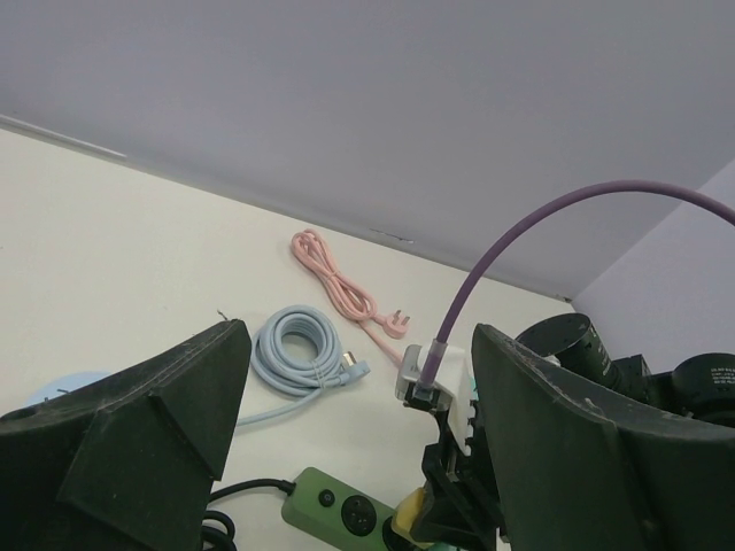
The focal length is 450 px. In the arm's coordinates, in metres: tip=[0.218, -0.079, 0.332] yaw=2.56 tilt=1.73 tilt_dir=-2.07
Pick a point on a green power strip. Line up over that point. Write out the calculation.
Green power strip: pixel (350, 521)
Where the gripper would land: below the picture
Offset right in the picture ≈ 0.136 m
Offset up in the picture ≈ 0.063 m
Picture right, in the arm's axes = (cos(yaw), sin(yaw)) = (cos(2.56), sin(2.56)) = (-0.836, 0.549)
Picture up, in the arm's axes = (-sin(yaw), cos(yaw)) = (-0.549, -0.836)
Move = offset right × picture right + offset up × picture up = 0.136 × (-0.836, 0.549) + 0.063 × (-0.549, -0.836) = (-0.148, 0.022) m
Target = tip + move = (0.218, -0.079) + (-0.148, 0.022) = (0.070, -0.057) m
Length of the move = √((-0.148)² + 0.022²) = 0.150 m
Lined up before the move (within 0.02 m)? 0.150 ≥ 0.02, so no
